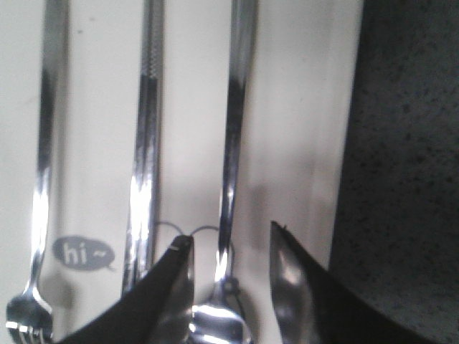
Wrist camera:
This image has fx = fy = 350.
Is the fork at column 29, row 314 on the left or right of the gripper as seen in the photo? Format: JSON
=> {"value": "left"}
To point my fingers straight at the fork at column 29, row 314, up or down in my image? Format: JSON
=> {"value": "down"}
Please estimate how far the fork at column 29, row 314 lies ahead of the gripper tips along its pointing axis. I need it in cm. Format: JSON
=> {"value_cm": 2.9}
